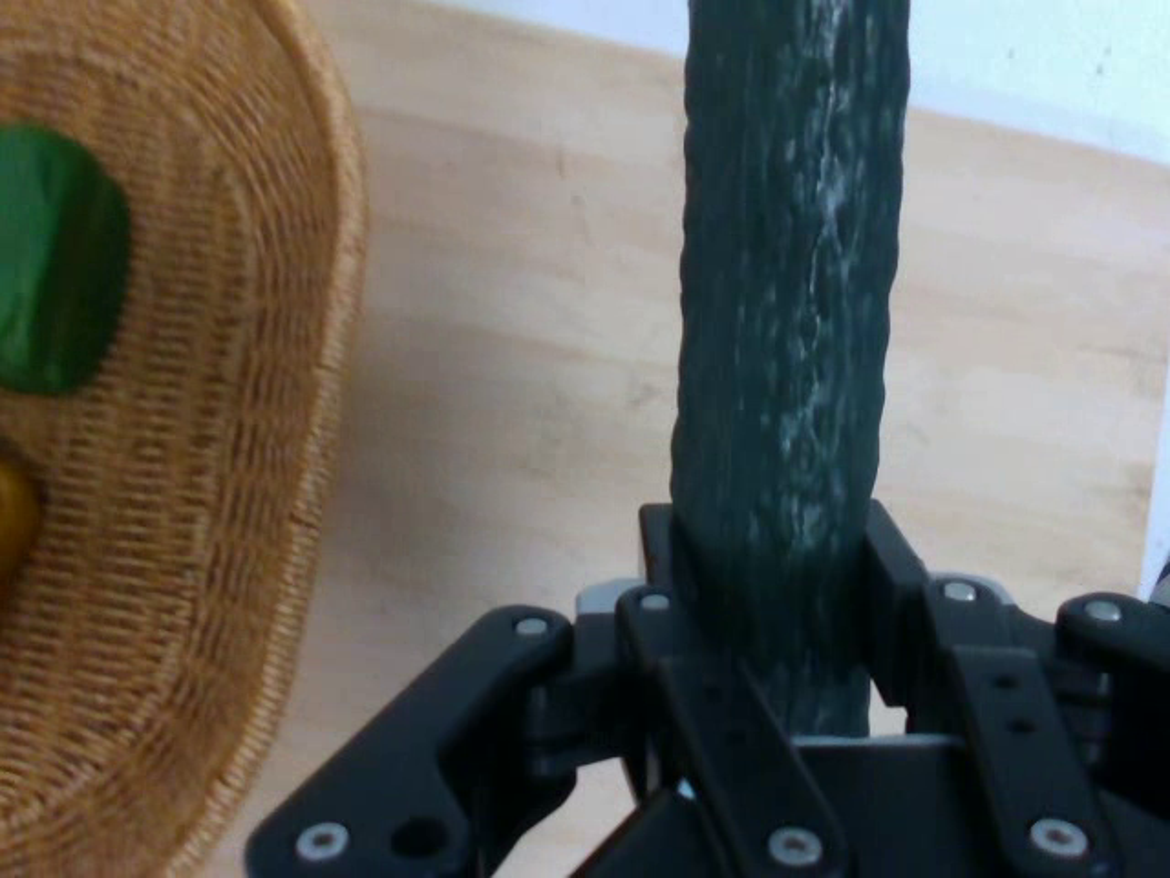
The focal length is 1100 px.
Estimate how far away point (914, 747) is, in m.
0.119
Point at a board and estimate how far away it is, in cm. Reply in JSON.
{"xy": [512, 403], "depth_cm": 39.4}
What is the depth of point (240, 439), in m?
0.379
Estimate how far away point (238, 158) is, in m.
0.390
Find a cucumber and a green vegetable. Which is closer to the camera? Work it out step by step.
Cucumber: pixel (790, 348), depth ≈ 16.3 cm
Green vegetable: pixel (55, 256), depth ≈ 33.2 cm
Compare the depths: 16.3 < 33.2
Answer: cucumber
